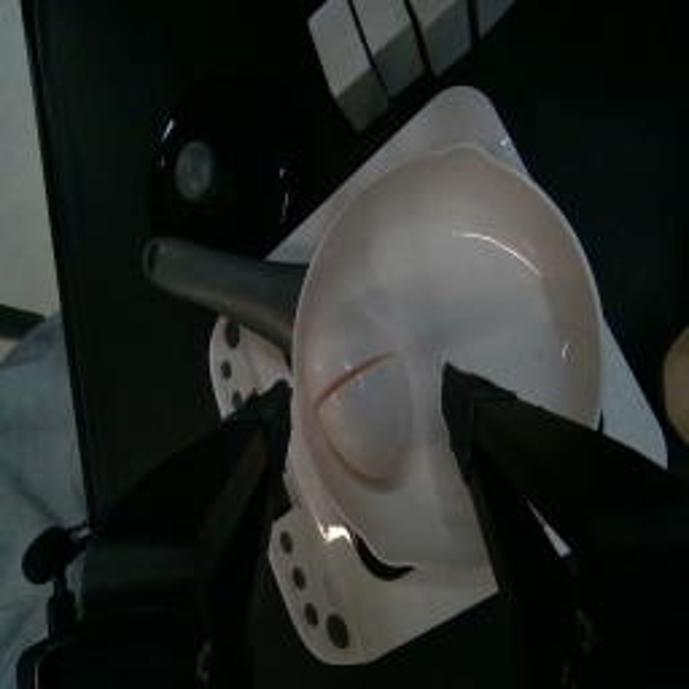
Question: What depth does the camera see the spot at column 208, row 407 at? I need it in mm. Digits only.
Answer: 265

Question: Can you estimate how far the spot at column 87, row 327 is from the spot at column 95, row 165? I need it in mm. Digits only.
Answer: 93

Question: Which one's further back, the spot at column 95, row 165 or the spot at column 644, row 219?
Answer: spot at column 95, row 165

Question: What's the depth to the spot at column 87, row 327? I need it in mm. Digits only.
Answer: 309

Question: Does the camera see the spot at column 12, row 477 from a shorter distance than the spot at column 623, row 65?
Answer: no

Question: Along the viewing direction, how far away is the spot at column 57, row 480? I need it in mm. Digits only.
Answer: 485

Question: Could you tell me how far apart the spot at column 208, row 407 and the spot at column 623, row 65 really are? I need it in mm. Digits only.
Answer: 262

